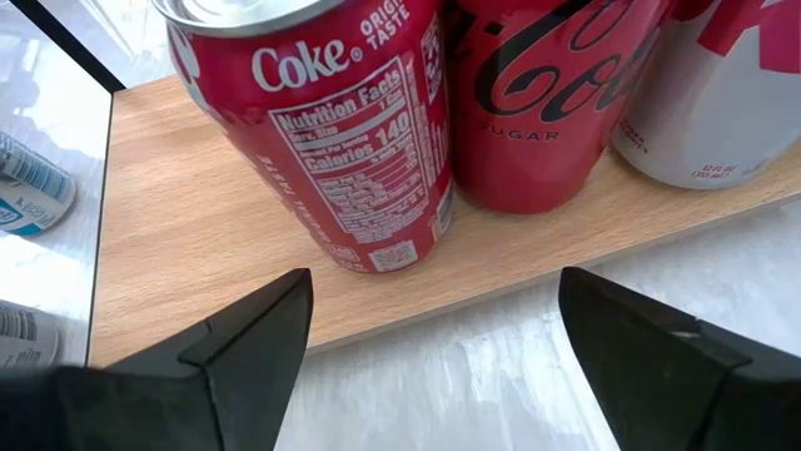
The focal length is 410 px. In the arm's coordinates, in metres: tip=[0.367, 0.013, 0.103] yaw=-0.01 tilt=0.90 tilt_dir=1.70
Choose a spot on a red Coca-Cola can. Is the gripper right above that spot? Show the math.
Red Coca-Cola can: pixel (309, 73)
Spot straight below the gripper: (458, 368)
Error right in the picture ≈ -0.020 m
Error up in the picture ≈ 0.028 m
Picture right, in the arm's axes = (cos(yaw), sin(yaw)) = (cos(-0.01), sin(-0.01)) = (1.000, -0.010)
Picture up, in the arm's axes = (-sin(yaw), cos(yaw)) = (0.010, 1.000)
Move = error right × picture right + error up × picture up = -0.020 × (1.000, -0.010) + 0.028 × (0.010, 1.000) = (-0.020, 0.028) m
New position = tip + move = (0.367, 0.013) + (-0.020, 0.028) = (0.347, 0.041) m
Length of the move = √((-0.020)² + 0.028²) = 0.034 m
Lined up (within 0.02 m)? 0.034 ≥ 0.02, so no
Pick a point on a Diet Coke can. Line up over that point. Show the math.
Diet Coke can: pixel (710, 124)
Spot straight below the gripper: (458, 368)
Error right in the picture ≈ 0.095 m
Error up in the picture ≈ 0.061 m
Picture right, in the arm's axes = (cos(yaw), sin(yaw)) = (cos(-0.01), sin(-0.01)) = (1.000, -0.010)
Picture up, in the arm's axes = (-sin(yaw), cos(yaw)) = (0.010, 1.000)
Move = error right × picture right + error up × picture up = 0.095 × (1.000, -0.010) + 0.061 × (0.010, 1.000) = (0.096, 0.060) m
New position = tip + move = (0.367, 0.013) + (0.096, 0.060) = (0.463, 0.073) m
Length of the move = √(0.096² + 0.060²) = 0.113 m
Lined up to begin with (within 0.02 m)? 0.113 ≥ 0.02, so no
